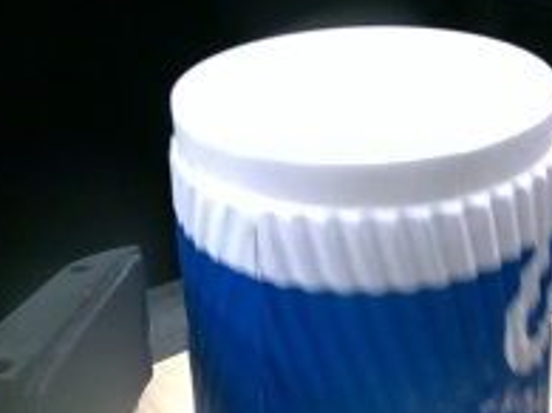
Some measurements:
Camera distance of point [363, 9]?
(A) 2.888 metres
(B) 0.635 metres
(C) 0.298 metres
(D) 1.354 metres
D
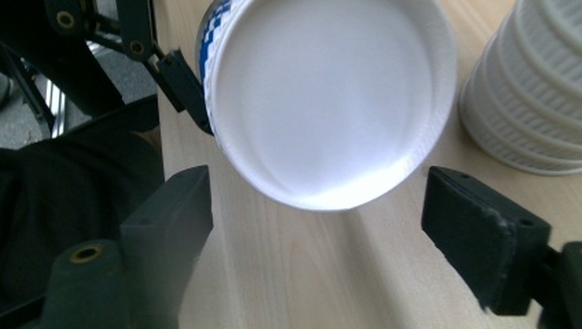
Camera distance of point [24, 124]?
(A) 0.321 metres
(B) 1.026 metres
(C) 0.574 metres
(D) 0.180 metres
B
